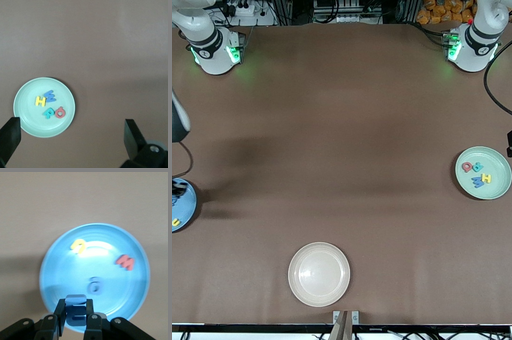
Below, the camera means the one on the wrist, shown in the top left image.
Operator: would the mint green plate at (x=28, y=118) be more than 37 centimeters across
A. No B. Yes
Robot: A
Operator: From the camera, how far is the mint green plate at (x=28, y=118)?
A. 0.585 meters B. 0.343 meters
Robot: A
